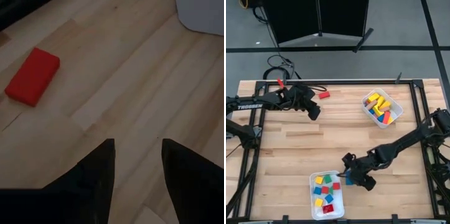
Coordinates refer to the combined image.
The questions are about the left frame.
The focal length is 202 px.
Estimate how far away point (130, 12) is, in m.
0.296
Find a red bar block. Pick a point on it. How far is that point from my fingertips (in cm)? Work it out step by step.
Where the fingertips would meet: at (139, 149), depth ≈ 11.0 cm
Red bar block: at (32, 76), depth ≈ 21.1 cm
Ahead = object depth − fingertip depth = 21.1 − 11.0 = 10.1 cm
Right of the fingertips ≈ -10.3 cm
Down from the fingertips ≈ -5.9 cm
Distance = √(ahead² + right² + down²) = √(10.1² + (-10.3)² + (-5.9)²) = 15.6 cm
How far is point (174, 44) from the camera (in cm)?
29.2
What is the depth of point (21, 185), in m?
0.187
